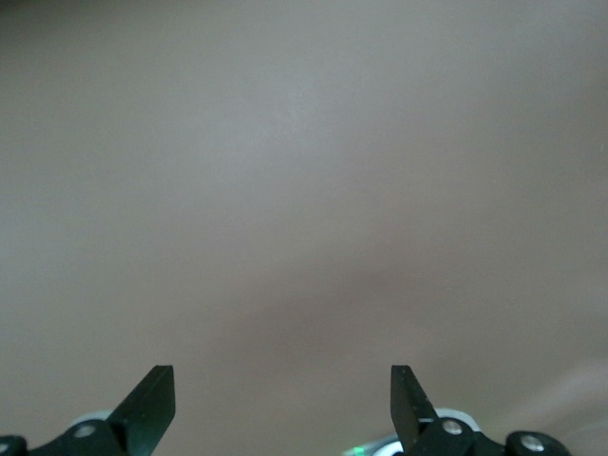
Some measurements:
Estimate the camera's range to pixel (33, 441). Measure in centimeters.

It's 65.3 cm away.

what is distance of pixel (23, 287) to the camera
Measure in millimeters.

612 mm or so.

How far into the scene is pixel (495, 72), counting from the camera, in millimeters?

Maybe 586 mm.

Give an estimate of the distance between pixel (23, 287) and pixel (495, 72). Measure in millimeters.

I get 854 mm.

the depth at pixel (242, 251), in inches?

That's 24.2 in.

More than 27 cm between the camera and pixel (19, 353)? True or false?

true

